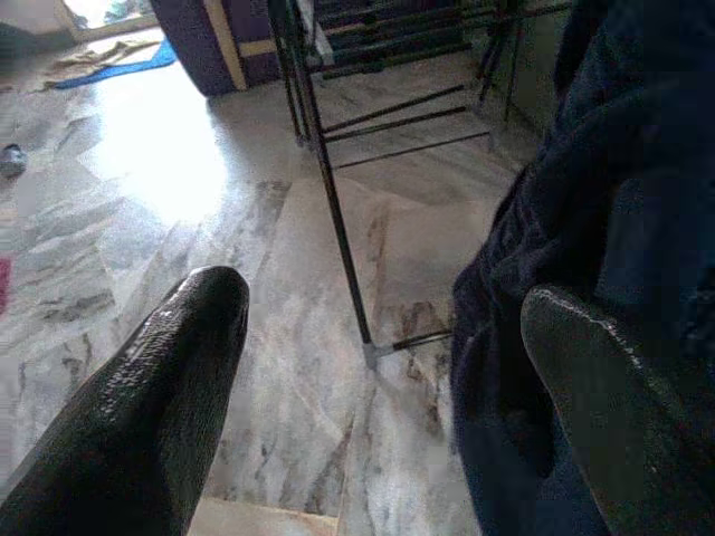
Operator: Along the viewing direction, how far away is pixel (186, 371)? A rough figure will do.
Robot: Around 7 centimeters.
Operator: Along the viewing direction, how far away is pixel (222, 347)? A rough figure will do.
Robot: Around 8 centimeters.
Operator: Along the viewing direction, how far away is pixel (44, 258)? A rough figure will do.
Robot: Around 115 centimeters.
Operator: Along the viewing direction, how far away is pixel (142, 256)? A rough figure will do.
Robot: Around 113 centimeters.
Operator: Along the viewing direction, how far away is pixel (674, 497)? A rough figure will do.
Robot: Around 6 centimeters.
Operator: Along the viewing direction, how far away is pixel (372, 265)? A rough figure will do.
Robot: Around 104 centimeters.
